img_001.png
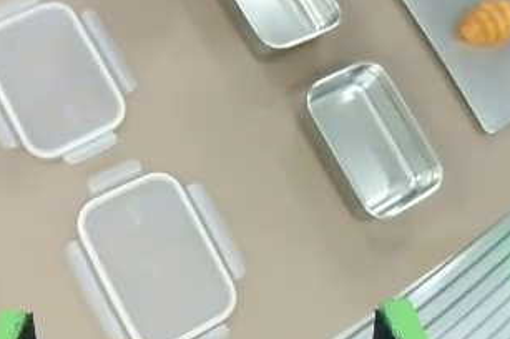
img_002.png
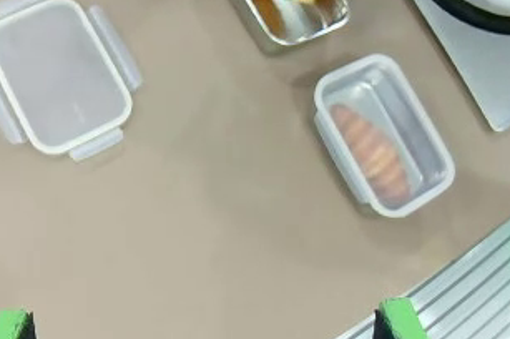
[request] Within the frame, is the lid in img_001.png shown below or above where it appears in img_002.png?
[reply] below
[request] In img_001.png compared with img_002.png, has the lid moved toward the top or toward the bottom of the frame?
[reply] toward the bottom
